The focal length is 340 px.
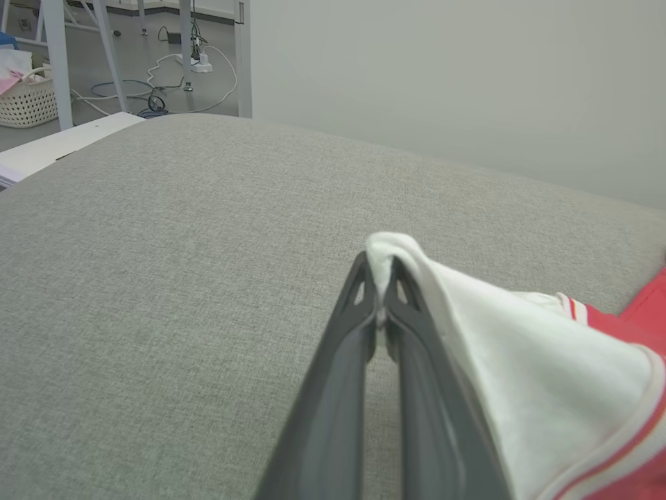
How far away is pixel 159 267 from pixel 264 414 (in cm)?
12.1

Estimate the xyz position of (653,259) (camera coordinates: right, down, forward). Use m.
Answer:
(0.309, 0.010, 0.292)

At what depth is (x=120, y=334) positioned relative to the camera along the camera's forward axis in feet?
0.640

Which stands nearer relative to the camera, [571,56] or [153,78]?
[571,56]

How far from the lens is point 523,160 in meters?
0.636

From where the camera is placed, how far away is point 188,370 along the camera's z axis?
184mm

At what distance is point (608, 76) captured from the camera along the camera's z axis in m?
0.510

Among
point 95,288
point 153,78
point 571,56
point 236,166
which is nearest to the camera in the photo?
point 95,288

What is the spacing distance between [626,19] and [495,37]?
7.87 inches

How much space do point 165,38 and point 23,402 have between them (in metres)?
2.556

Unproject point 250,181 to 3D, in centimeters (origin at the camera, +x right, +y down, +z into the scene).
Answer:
(-7.5, -6.3, 31.6)

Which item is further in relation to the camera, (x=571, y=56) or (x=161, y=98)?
(x=161, y=98)

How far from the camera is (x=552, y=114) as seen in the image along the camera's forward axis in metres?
0.570

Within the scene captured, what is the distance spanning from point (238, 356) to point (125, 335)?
0.063 m

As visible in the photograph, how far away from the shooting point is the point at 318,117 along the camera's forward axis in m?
0.681

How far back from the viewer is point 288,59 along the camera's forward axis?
62.4 centimetres

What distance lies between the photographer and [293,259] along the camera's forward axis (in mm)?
245
